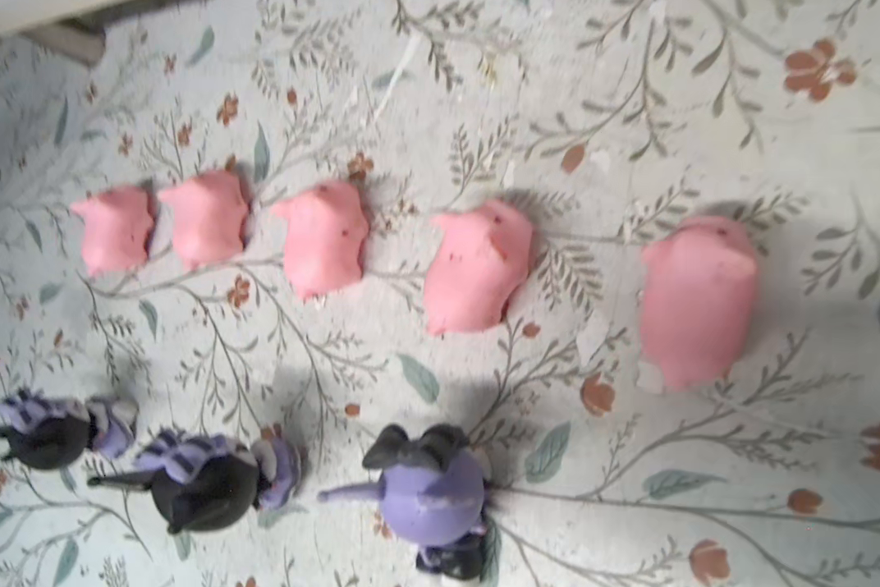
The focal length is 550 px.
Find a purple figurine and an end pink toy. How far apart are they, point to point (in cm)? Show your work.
Purple figurine: pixel (430, 489), depth ≈ 16.8 cm
End pink toy: pixel (698, 297), depth ≈ 15.1 cm
Gap in the image plane ≈ 9.3 cm
Depth gap = 16.8 − 15.1 = 1.7 cm
Distance = √(gap in the image plane² + depth gap²) = √(9.3² + 1.7²) = 9.5 cm
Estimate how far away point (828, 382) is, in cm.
15.6
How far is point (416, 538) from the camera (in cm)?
17.4
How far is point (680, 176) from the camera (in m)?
0.183
